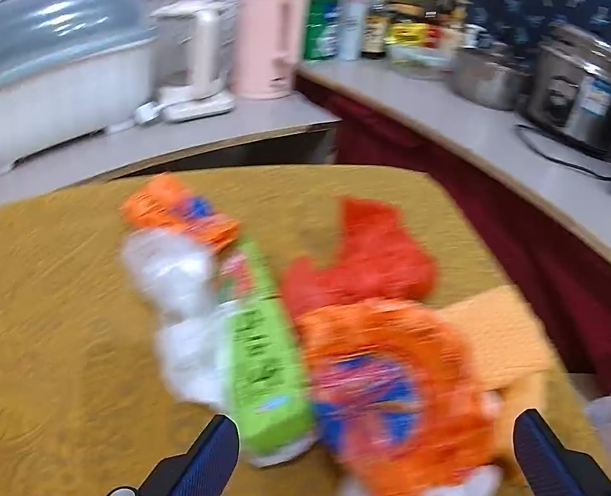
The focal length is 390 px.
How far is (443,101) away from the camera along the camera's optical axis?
0.750 metres

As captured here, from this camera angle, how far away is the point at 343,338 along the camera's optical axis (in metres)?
0.215

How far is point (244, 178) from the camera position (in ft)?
1.556

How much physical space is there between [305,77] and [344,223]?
0.674m

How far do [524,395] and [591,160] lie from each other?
2.280 feet

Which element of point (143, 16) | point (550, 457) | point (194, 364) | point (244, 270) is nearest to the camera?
point (550, 457)

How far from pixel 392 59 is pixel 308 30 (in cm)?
22.6

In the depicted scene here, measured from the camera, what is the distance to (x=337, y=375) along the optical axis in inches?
8.02

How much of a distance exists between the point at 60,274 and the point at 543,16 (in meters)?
1.233

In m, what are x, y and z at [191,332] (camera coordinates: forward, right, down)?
(0.247, -0.077, 0.053)

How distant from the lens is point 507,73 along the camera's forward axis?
72.0 cm

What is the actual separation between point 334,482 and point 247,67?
791mm

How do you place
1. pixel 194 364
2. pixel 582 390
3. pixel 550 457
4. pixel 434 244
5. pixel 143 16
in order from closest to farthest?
pixel 550 457 < pixel 194 364 < pixel 434 244 < pixel 582 390 < pixel 143 16

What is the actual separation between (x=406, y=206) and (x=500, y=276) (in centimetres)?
14.2

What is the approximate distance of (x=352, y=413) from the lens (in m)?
0.190

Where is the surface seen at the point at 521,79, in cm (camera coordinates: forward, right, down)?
(72.6, 46.1, -40.2)

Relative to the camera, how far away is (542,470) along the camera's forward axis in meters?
0.073

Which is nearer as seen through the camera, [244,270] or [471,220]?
[244,270]

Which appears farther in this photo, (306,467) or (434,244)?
(434,244)

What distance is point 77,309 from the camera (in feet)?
0.989

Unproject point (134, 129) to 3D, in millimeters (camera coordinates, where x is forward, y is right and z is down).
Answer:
(660, -323, -226)

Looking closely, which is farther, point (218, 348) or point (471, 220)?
point (471, 220)

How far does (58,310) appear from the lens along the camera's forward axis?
0.981 feet
